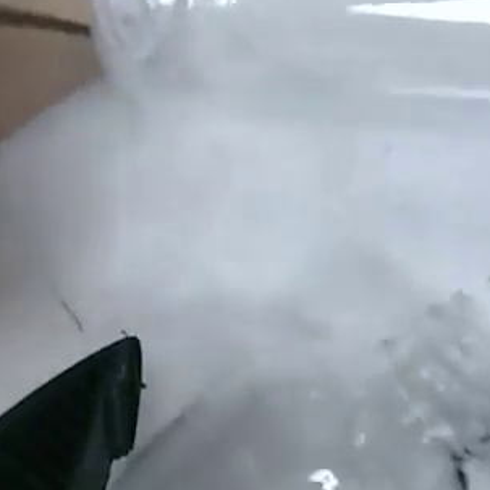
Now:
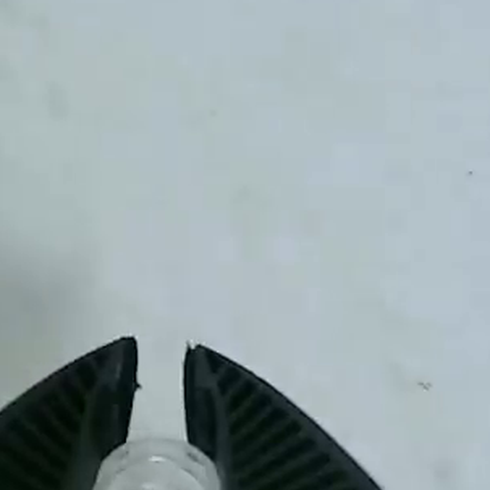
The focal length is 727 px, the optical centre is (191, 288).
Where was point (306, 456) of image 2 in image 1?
on the gripper
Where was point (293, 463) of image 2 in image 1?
on the gripper
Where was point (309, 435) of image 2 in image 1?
on the gripper
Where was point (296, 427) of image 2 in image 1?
on the gripper
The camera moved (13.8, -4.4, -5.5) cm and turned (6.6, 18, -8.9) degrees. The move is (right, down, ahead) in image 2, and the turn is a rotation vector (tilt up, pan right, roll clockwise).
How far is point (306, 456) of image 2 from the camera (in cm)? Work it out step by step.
Same point in image 1: it moves with the camera, so can't triangulate
Depth ≈ 10.4 cm
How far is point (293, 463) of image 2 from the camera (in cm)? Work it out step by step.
Same point in image 1: it moves with the camera, so can't triangulate
Depth ≈ 10.3 cm
